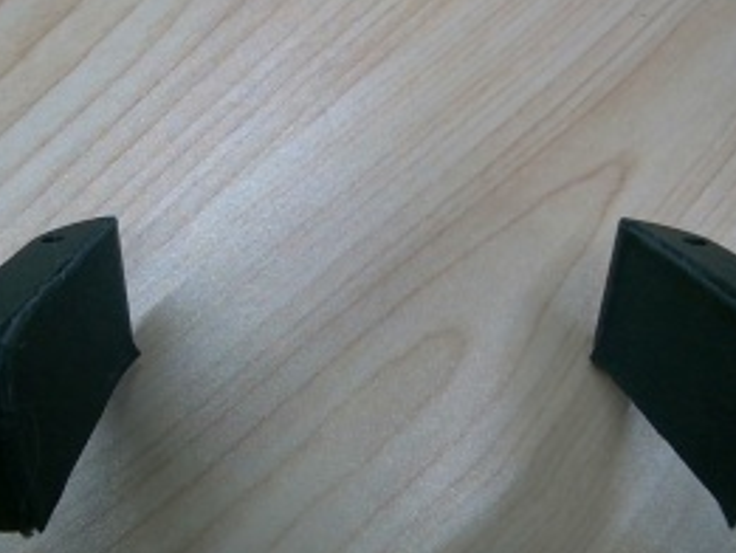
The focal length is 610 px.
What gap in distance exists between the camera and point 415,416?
0.338ft

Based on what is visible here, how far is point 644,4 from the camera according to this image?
0.142 meters

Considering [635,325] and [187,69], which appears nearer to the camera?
[635,325]

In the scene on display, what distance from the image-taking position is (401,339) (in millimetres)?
108

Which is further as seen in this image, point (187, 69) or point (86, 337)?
point (187, 69)

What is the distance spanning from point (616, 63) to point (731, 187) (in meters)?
0.035

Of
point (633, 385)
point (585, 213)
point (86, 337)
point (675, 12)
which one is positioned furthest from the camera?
point (675, 12)

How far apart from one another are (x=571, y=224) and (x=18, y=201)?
0.345 ft

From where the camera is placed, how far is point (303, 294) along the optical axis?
0.109 metres

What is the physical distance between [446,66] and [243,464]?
0.089 metres

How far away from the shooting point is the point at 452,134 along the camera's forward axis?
0.406 feet

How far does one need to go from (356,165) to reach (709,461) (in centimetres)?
7.6

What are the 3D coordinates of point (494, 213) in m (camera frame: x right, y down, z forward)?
(0.024, -0.012, 0.118)

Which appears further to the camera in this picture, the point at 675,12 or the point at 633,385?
the point at 675,12

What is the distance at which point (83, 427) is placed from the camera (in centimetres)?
7.7

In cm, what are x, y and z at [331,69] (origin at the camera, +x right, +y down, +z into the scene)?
(-0.8, -4.3, 12.8)

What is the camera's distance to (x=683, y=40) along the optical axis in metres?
0.138

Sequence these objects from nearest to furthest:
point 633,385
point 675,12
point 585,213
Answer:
point 633,385 < point 585,213 < point 675,12

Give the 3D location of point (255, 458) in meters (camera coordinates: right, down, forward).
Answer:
(-0.018, 0.029, 0.098)

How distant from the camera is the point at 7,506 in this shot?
62 mm

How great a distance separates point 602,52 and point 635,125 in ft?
0.064

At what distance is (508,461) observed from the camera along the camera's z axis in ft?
0.332
